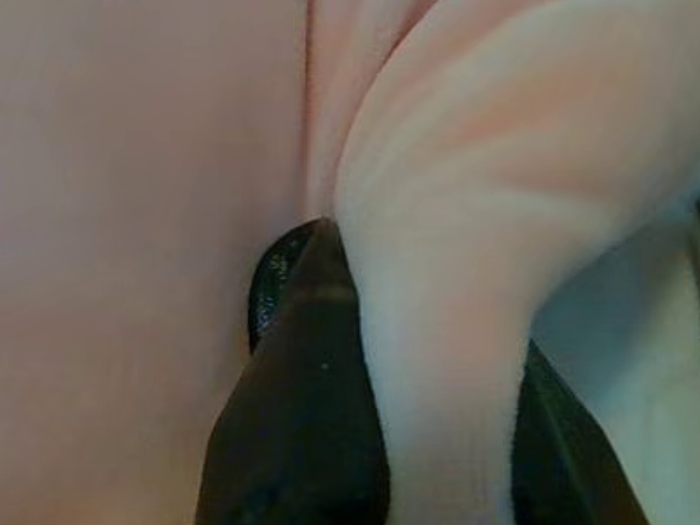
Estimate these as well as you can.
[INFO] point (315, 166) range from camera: 9.5 cm.
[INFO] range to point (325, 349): 6.3 cm.
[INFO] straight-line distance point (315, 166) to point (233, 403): 3.8 cm.
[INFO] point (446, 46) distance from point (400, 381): 4.1 cm.
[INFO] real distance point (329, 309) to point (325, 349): 0.4 cm.
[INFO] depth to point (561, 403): 6.5 cm.
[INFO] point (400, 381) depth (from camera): 6.2 cm.
